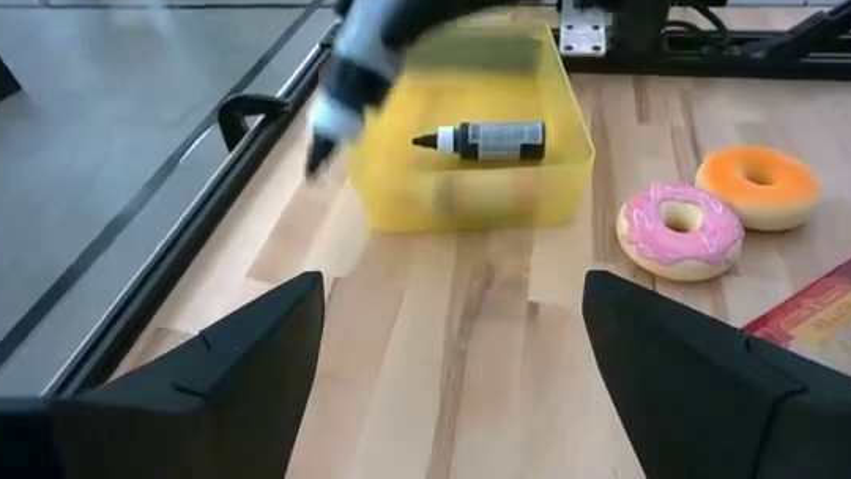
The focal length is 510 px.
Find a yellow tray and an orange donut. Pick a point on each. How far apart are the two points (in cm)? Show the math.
Yellow tray: pixel (486, 76), depth ≈ 58.8 cm
Orange donut: pixel (755, 177), depth ≈ 39.5 cm
Offset across the image ≈ 22.1 cm
Depth offset = 58.8 − 39.5 = 19.3 cm
Straight-line distance = √(offset across the image² + depth offset²) = √(22.1² + 19.3²) = 29.3 cm
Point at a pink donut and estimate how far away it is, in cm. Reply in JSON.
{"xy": [678, 226], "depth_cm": 37.6}
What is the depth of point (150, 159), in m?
2.11
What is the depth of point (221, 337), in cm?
7.3
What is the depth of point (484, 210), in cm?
40.2
